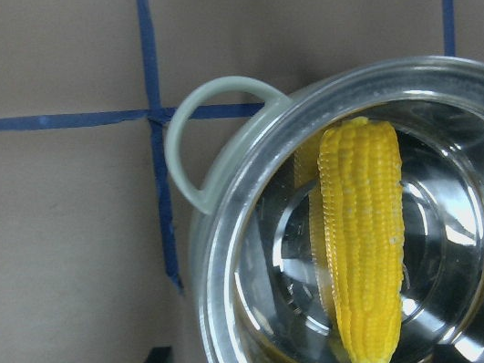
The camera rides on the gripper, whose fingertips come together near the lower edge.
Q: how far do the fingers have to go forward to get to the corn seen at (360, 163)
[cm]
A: Approximately 8.6 centimetres.
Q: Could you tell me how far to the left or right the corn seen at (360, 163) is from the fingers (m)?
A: 0.039 metres to the right.
